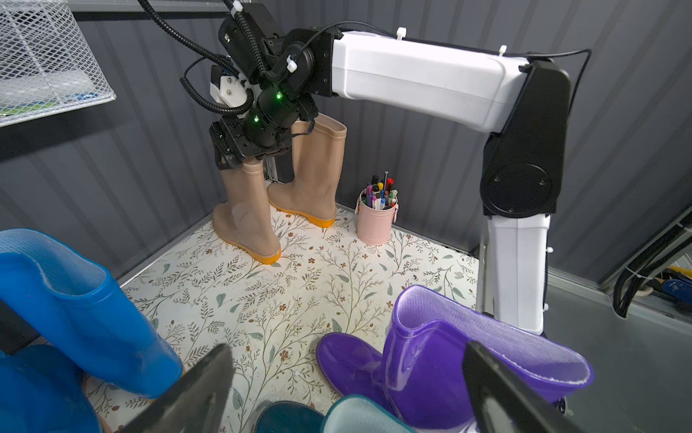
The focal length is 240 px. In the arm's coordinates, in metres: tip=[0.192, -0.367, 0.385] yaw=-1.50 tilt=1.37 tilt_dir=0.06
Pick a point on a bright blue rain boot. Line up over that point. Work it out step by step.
Bright blue rain boot: pixel (61, 291)
Spot straight below the gripper: (338, 424)
Offset right in the picture ≈ -0.264 m
Offset up in the picture ≈ 0.094 m
Picture right, in the arm's axes = (cos(yaw), sin(yaw)) = (cos(-1.50), sin(-1.50)) = (0.071, -0.997)
Picture up, in the arm's axes = (-sin(yaw), cos(yaw)) = (0.997, 0.071)
Move = offset right · picture right + offset up · picture up = -0.264 · (0.071, -0.997) + 0.094 · (0.997, 0.071) = (0.075, 0.270) m
New position = tip + move = (0.192, -0.367) + (0.075, 0.270) = (0.267, -0.097) m
Length of the move = √(0.075² + 0.270²) = 0.280 m
Lined up before moving (within 0.02 m)? 0.280 ≥ 0.02, so no
